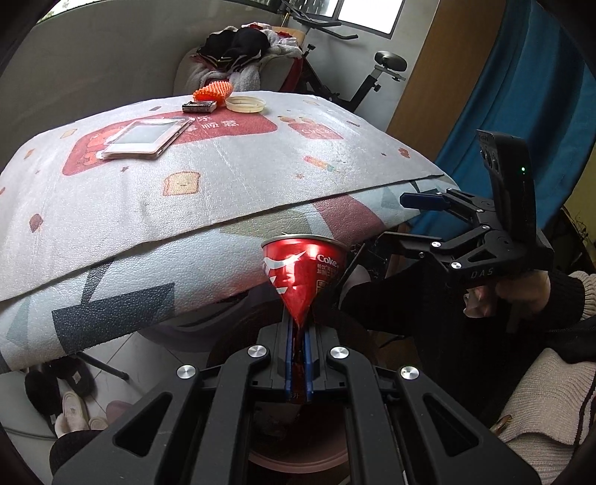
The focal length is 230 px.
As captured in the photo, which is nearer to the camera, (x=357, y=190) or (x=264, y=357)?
(x=264, y=357)

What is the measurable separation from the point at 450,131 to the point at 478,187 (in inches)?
15.01

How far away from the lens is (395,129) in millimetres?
933

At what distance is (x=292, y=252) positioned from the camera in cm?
10.8

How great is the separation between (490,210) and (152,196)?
13.40 inches

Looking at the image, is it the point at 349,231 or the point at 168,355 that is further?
the point at 168,355

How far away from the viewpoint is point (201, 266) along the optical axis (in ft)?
0.545

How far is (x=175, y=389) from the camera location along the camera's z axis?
5.5 centimetres

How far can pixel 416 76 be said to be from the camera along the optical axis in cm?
71.6

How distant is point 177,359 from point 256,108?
2.124 ft

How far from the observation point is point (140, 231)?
163 mm

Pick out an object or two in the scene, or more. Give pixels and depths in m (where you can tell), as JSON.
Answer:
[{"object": "dark brown round bin", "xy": [298, 461]}, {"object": "crushed red Coke can", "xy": [302, 272], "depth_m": 0.102}]

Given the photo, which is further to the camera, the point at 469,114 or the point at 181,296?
the point at 469,114

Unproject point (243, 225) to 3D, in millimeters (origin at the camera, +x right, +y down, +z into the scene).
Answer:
(-47, -21, 201)

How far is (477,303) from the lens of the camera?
0.181 m

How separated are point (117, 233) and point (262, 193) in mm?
150

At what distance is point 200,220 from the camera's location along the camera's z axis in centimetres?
19.0

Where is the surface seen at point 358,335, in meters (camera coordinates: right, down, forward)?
(0.099, 0.138, 0.335)
